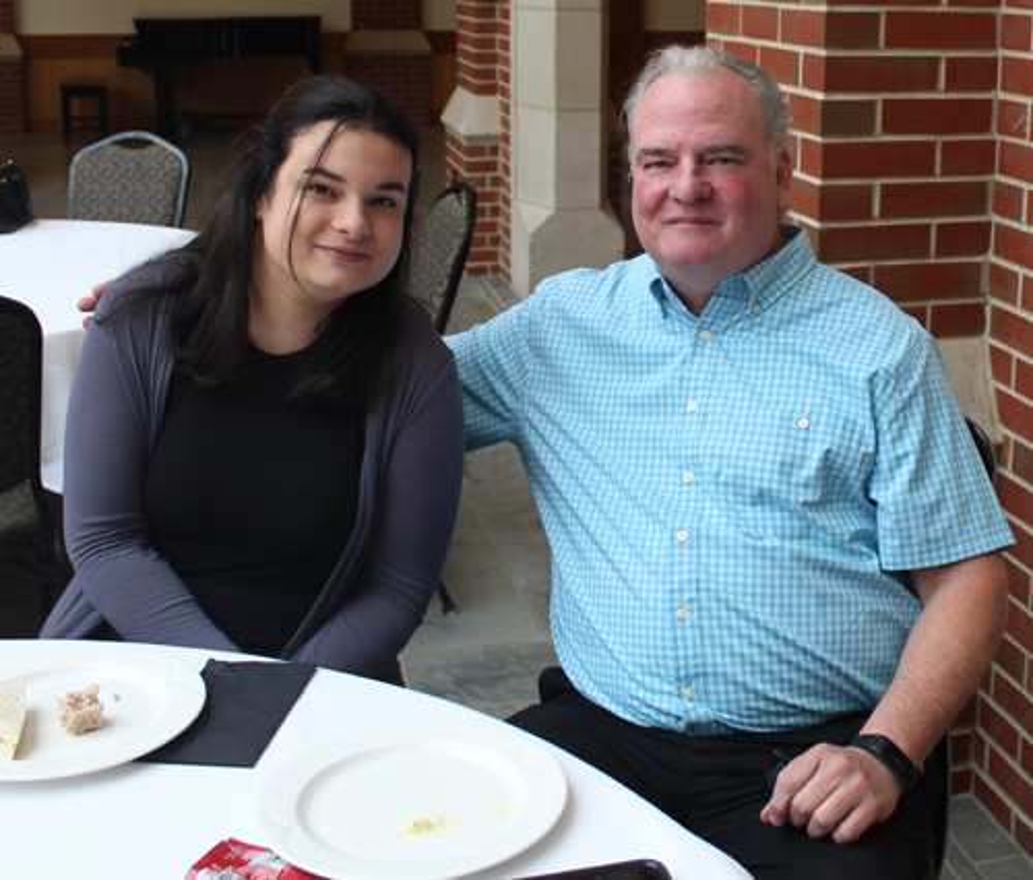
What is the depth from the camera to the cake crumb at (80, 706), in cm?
115.7
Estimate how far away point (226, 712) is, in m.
1.209
